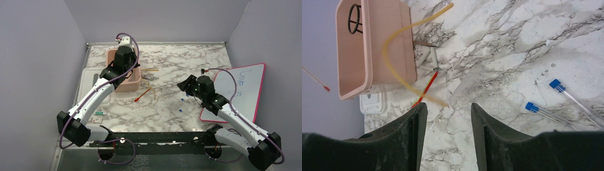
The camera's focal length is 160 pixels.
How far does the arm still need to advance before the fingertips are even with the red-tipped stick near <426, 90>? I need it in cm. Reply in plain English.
About 17.7 cm.

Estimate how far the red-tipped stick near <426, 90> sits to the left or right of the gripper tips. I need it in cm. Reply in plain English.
Should be 6.8 cm left.

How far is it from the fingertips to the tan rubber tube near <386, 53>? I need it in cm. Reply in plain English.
roughly 28.3 cm

